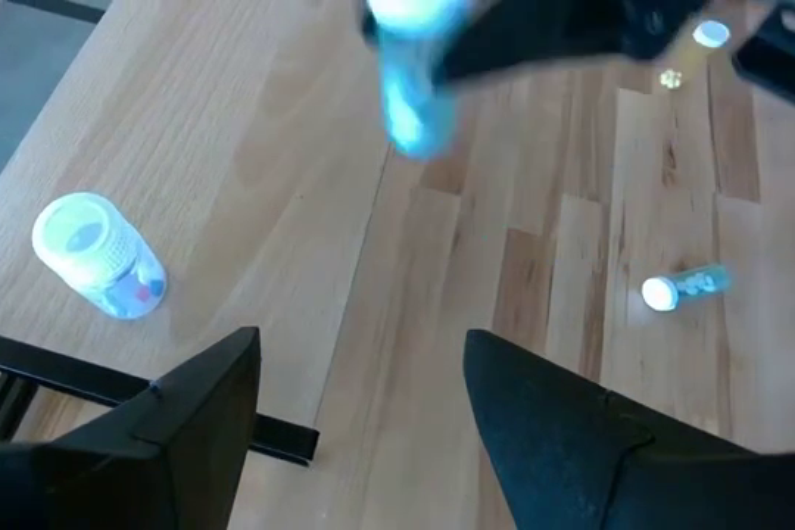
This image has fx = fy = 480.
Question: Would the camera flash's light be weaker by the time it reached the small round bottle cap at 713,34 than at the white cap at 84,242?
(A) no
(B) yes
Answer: (B)

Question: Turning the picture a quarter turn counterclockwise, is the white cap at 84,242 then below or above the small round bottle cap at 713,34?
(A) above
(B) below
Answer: (B)

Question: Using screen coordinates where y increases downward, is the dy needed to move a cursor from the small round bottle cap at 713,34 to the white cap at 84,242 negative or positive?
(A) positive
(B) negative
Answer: (A)

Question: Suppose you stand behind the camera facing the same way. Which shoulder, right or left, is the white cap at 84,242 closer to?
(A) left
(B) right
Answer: (A)

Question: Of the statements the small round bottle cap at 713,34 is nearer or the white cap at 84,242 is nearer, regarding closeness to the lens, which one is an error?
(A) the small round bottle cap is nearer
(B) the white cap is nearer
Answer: (A)

